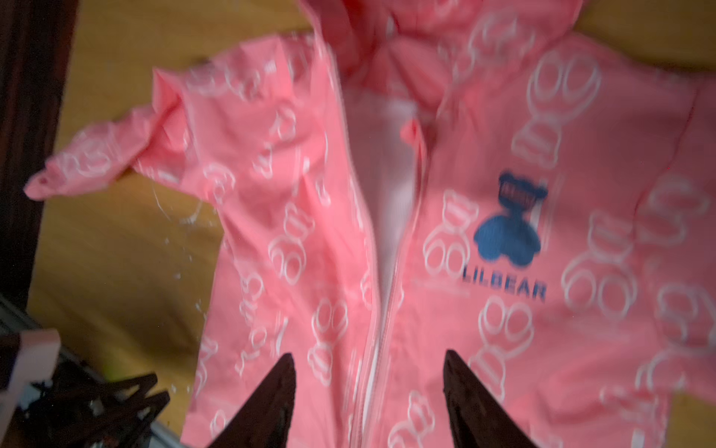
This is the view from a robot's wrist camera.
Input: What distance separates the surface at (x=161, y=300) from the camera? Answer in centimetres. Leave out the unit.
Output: 33.6
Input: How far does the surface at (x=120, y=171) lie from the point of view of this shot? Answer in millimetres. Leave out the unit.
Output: 325
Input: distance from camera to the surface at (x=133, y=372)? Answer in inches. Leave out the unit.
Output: 14.0
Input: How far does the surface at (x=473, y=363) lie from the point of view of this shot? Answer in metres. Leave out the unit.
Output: 0.205
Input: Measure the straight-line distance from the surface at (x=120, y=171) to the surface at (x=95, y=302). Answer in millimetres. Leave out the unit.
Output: 209
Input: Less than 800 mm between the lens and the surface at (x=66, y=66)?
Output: yep
